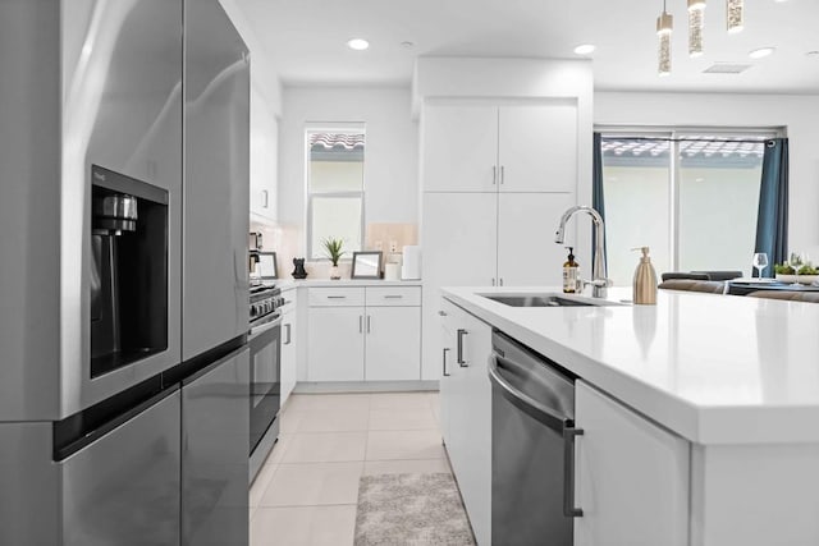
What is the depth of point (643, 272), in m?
1.552
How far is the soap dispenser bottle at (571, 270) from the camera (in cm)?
215.8
